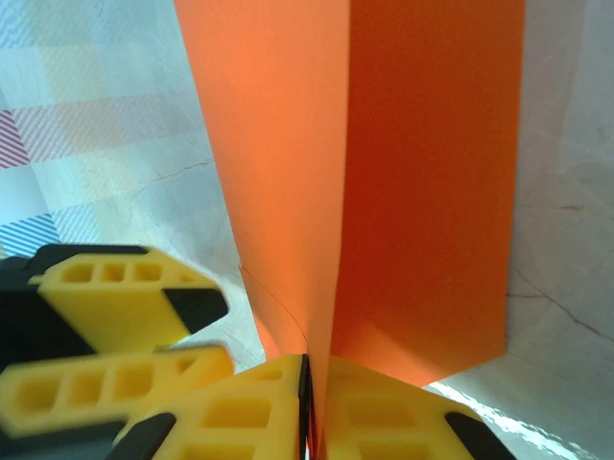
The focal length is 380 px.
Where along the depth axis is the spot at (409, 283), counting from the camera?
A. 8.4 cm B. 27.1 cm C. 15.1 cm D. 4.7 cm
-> A
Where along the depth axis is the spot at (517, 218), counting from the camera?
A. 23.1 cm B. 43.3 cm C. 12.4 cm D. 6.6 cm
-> D
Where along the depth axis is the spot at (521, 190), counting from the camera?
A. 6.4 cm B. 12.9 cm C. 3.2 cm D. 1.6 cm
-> A
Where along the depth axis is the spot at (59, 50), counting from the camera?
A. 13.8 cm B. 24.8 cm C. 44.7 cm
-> B
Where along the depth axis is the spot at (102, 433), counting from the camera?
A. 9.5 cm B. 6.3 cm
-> A
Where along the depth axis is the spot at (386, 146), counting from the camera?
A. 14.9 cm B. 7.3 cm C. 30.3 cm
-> B
